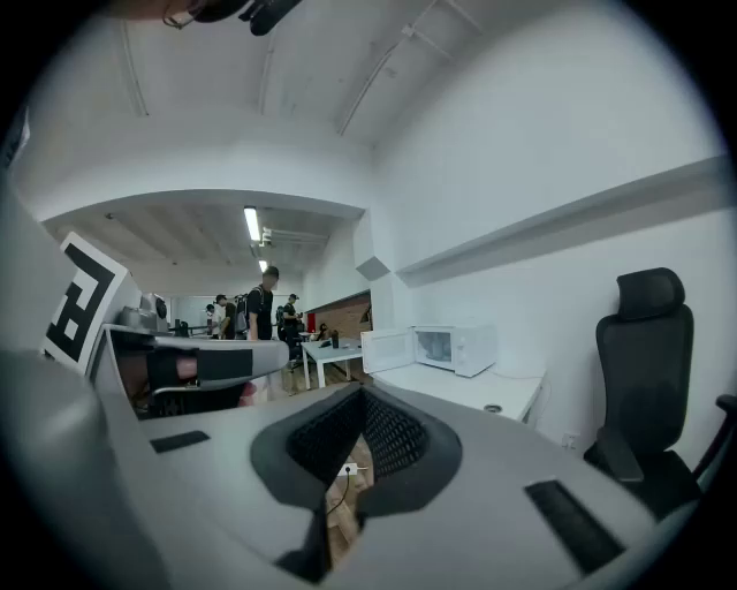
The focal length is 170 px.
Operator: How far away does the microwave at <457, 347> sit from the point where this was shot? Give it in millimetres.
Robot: 784
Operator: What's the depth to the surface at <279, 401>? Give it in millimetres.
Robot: 80
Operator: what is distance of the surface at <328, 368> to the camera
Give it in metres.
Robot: 3.469
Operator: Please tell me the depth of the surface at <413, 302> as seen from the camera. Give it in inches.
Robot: 59.6
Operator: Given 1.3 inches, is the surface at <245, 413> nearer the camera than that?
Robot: no
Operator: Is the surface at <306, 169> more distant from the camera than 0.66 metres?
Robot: yes
